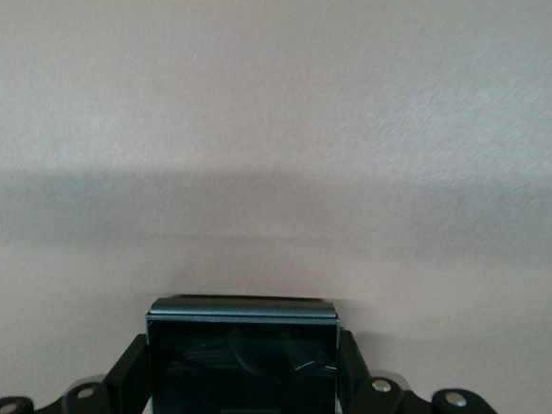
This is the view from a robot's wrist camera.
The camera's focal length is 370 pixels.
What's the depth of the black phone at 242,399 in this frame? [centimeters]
13.6cm

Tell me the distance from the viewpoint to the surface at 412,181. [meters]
0.143m

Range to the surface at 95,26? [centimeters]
14.2cm

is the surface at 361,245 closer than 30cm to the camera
yes

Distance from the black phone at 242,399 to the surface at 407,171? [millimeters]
107mm

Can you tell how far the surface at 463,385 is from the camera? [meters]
0.149m

